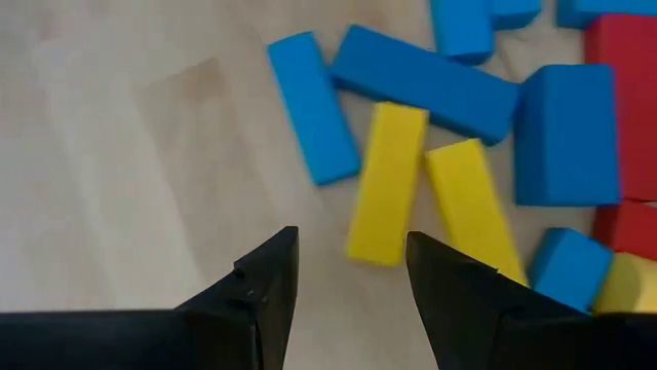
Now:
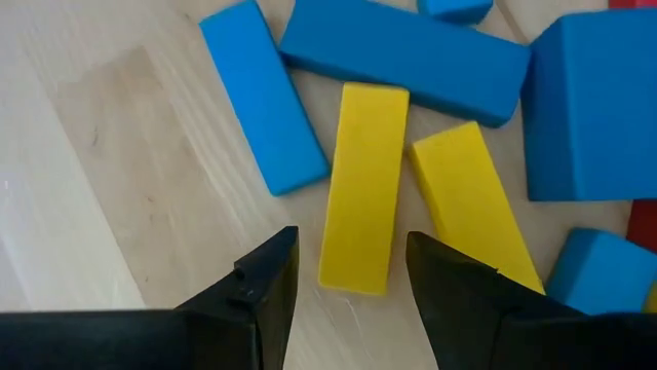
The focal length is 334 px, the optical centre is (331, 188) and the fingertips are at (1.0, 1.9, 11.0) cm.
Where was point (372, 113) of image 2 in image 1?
[399, 126]
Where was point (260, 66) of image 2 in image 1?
[314, 84]
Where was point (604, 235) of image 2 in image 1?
[571, 234]
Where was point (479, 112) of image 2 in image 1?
[479, 132]
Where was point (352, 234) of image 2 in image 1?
[378, 218]
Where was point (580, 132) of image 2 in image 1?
[555, 151]
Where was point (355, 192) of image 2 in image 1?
[382, 186]
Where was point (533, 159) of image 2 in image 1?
[520, 172]
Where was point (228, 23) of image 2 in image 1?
[290, 49]
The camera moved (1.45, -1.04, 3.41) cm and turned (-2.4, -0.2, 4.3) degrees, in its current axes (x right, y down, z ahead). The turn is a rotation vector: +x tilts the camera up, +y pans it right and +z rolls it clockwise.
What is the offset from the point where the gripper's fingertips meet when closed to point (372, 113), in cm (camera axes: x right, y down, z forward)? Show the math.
In image 1: (399, 126)
Lens distortion: small
With the camera's turn undone = (399, 126) rotated by (2.4, 0.2, -4.3) degrees = (395, 106)
Shift in x = 395 − 372 = 23 px
Pixels from centre = 395 − 331 = 64 px
Depth = (focal length × move right − pixels from centre × move ahead) / shift = (334 × 1.45 − 64 × 3.41) / 23 = (484.3 − 218.24) / 23 = 266.06 / 23 = 11.6 cm
Right of the camera = (x − centre x) × depth / focal length = (372 − 331) × 11.6 / 334 = 1.4 cm
Down from the camera = (y − centre y) × depth / focal length = (113 − 188) × 11.6 / 334 = -2.6 cm
From the fingertips = (right, down, depth) − fingertips = (1.4, -2.6, 11.6) − (1.0, 1.9, 11.0) = (0.4, -4.5, 0.6) cm
Between the fingers? no
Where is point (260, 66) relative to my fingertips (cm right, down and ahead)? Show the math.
In image 1: (314, 84)
Lens distortion: small
With the camera's turn undone = (314, 84) rotated by (2.4, 0.2, -4.3) degrees = (307, 70)
Shift in x = 307 − 260 = 47 px
Pixels from centre = 307 − 331 = -24 px
Depth = (focal length × move right − pixels from centre × move ahead) / shift = (334 × 1.45 − (-24) × 3.41) / 47 = (484.3 − (-81.84)) / 47 = 566.14 / 47 = 12.0 cm
Right of the camera = (x − centre x) × depth / focal length = (260 − 331) × 12.0 / 334 = -2.6 cm
Down from the camera = (y − centre y) × depth / focal length = (66 − 188) × 12.0 / 334 = -4.4 cm
From the fingertips = (right, down, depth) − fingertips = (-2.6, -4.4, 12.0) − (1.0, 1.9, 11.0) = (-3.6, -6.3, 1.0) cm
Between the fingers? no
